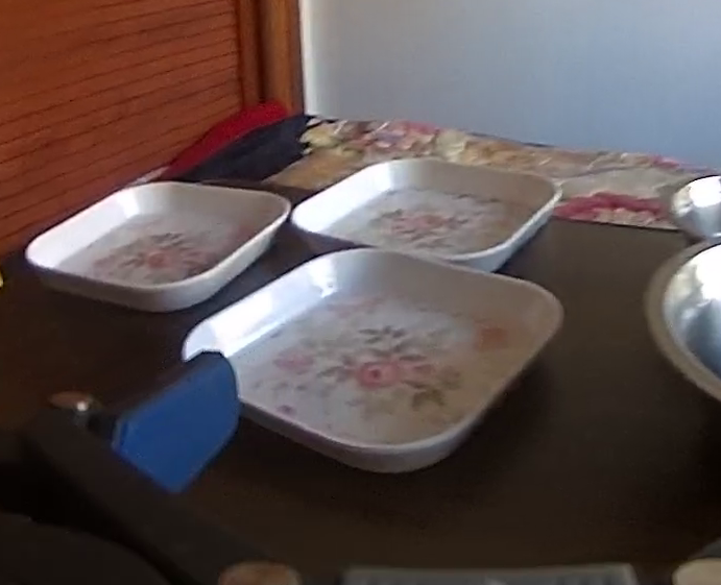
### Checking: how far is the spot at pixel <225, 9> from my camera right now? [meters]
1.31 metres

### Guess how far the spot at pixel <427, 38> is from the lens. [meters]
2.24 metres

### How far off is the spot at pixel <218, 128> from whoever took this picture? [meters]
1.35 metres

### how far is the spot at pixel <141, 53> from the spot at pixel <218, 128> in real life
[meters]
0.23 metres

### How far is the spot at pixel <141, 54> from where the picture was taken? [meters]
1.16 metres

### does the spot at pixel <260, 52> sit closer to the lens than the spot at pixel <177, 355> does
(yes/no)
No

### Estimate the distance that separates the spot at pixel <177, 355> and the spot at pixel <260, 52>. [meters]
1.12 metres

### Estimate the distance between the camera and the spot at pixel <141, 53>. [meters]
1.16 metres

